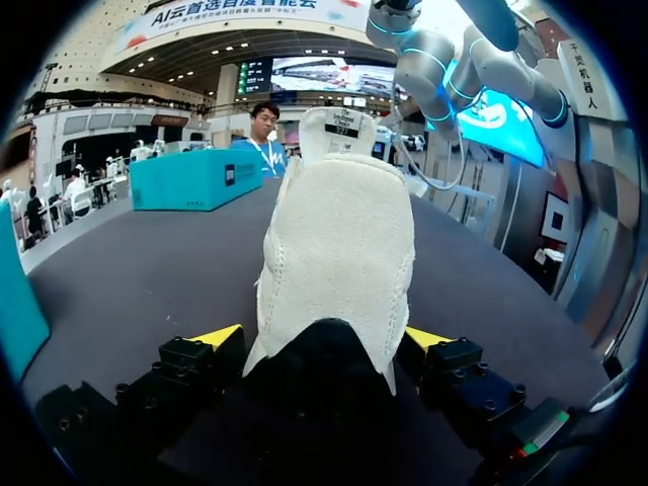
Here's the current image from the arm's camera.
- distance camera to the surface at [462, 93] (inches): 15.0
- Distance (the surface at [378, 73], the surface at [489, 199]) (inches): 203.7
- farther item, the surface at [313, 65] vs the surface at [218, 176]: surface at [313, 65]
